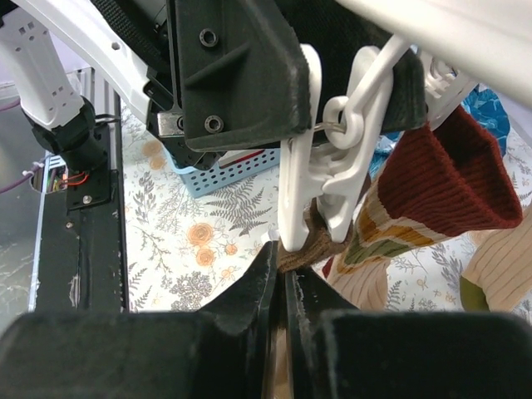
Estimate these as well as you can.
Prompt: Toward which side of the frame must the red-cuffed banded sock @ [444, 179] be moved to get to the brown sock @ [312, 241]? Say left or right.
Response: left

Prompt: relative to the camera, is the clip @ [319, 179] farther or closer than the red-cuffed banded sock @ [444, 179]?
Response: closer

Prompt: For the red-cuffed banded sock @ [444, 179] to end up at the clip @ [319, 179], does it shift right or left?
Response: left

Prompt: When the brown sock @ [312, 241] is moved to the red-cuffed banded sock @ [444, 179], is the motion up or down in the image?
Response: up

